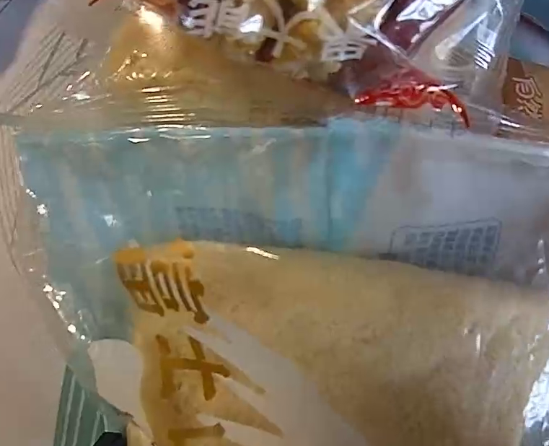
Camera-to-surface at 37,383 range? About 6.9 inches
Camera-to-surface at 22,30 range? About 6.8 inches
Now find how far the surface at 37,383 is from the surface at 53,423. About 0.8 inches
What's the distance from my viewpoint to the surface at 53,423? About 6.9 inches
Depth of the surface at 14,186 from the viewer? About 6.8 inches
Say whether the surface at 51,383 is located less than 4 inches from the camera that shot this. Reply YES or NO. NO
